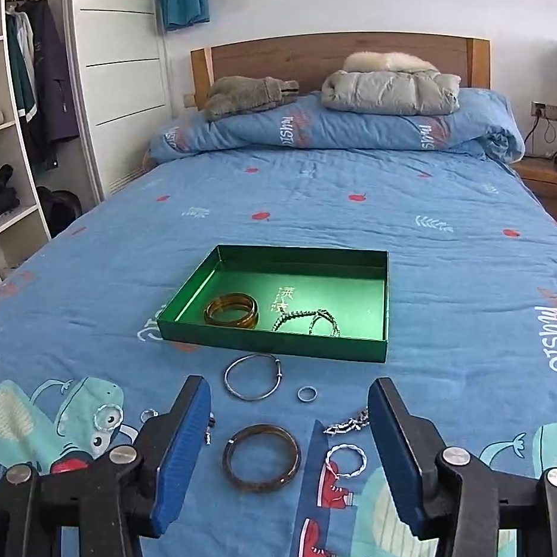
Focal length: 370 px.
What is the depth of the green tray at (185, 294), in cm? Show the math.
Actual size ~ 31.4 cm
Edges: (173, 296), (389, 307)
Apparent size = sqrt((389 - 173)**2 + (307 - 296)**2) = 216 px
Distance from the camera = focal length * actual size / apparent size = 370 * 31.4 / 216 = 53.8 cm
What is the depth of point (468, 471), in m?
0.069
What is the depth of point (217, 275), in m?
0.622
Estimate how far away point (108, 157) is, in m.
1.540
